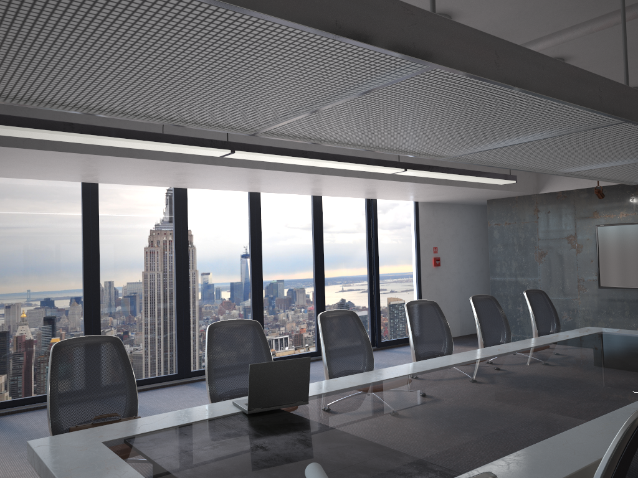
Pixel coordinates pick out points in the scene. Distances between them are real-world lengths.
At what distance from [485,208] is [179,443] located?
9.79 m

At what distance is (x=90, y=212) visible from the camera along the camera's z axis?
663 cm

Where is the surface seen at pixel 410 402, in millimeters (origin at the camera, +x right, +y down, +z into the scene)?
(525, 934, 3155)

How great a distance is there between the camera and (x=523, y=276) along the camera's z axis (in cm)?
937

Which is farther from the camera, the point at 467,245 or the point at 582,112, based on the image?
the point at 467,245

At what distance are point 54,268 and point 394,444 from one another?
520cm

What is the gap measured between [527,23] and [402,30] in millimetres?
2835

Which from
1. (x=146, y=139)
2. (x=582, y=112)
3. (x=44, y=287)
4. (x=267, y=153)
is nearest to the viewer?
(x=582, y=112)

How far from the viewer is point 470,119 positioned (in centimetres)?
300

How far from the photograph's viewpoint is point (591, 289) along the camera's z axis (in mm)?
8457

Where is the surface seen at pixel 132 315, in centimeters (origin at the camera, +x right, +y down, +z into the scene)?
(-233, 96, 689)

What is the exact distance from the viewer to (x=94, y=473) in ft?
7.24

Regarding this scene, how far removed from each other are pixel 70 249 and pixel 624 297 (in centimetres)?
758

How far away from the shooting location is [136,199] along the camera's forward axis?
6.99 meters

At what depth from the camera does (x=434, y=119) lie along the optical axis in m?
2.97

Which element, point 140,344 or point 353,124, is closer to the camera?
point 353,124

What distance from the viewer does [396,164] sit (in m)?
5.59

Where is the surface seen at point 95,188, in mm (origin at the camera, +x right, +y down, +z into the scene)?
(-2704, -613, 6670)

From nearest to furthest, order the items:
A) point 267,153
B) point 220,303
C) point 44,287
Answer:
point 267,153, point 44,287, point 220,303

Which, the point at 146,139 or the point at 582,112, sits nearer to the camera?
the point at 582,112

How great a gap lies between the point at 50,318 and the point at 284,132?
452 centimetres

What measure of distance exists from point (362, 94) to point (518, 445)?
1.67 meters

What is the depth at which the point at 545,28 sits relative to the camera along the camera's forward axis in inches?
172
